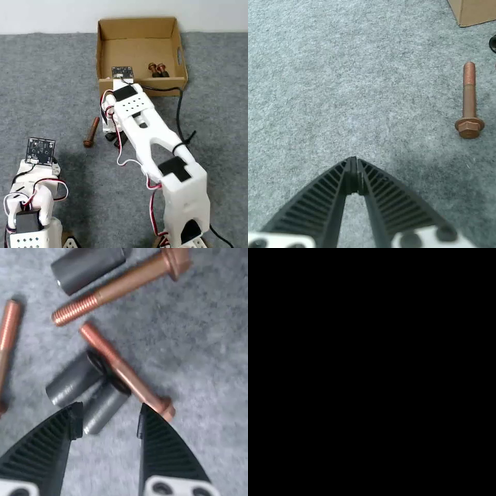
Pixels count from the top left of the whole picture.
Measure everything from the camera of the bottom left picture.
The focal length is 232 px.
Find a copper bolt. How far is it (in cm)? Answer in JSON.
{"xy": [125, 372], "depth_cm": 13.3}
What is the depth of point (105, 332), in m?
0.136
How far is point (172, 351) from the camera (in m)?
0.138
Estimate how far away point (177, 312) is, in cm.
13.1
